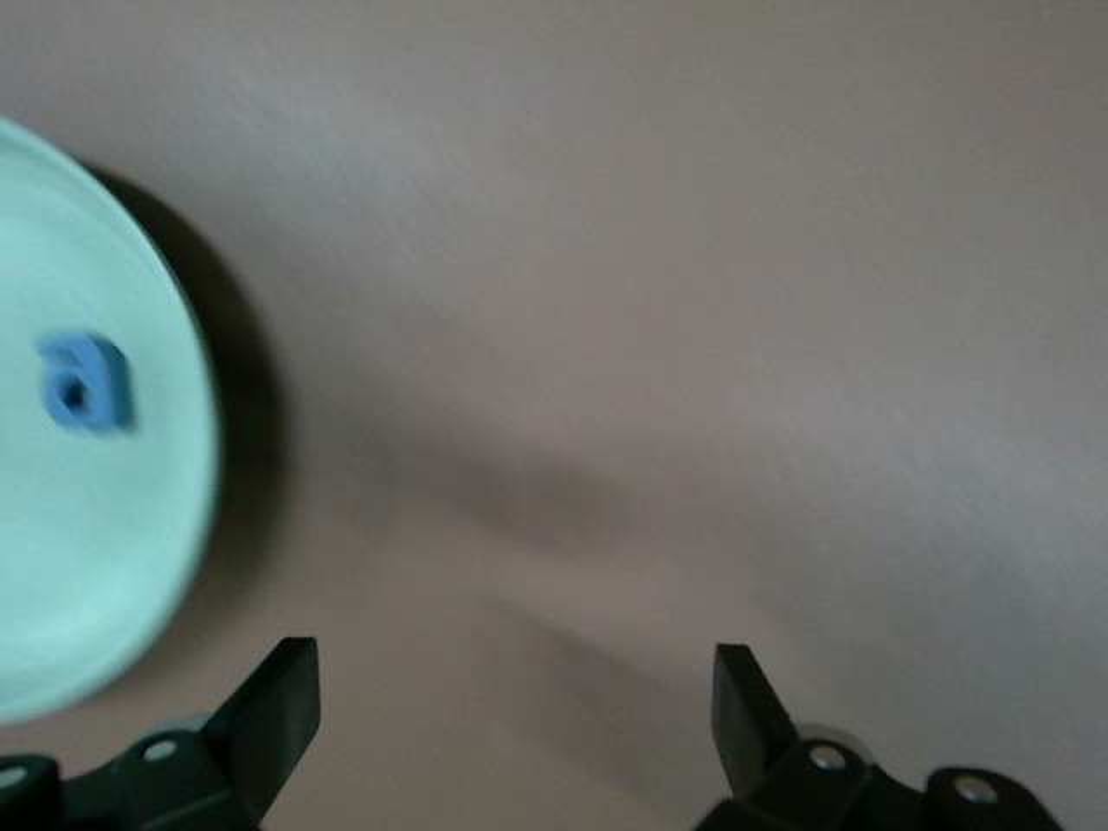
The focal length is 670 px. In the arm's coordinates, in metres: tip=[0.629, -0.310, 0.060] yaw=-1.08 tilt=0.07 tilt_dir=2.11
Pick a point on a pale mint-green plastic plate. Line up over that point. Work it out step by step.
Pale mint-green plastic plate: pixel (106, 511)
Where the gripper would land: (542, 587)
Gap right in the image ≈ -0.154 m
Gap up in the image ≈ 0.027 m
Image right, in the arm's axes = (cos(yaw), sin(yaw)) = (cos(-1.08), sin(-1.08)) = (0.471, -0.882)
Image up, in the arm's axes = (-sin(yaw), cos(yaw)) = (0.882, 0.471)
Move = gap right · image right + gap up · image up = -0.154 · (0.471, -0.882) + 0.027 · (0.882, 0.471) = (-0.049, 0.149) m
Target = tip + move = (0.629, -0.310) + (-0.049, 0.149) = (0.580, -0.161) m
Distance to move = √((-0.049)² + 0.149²) = 0.157 m
Already lined up (within 0.02 m)? 0.157 ≥ 0.02, so no
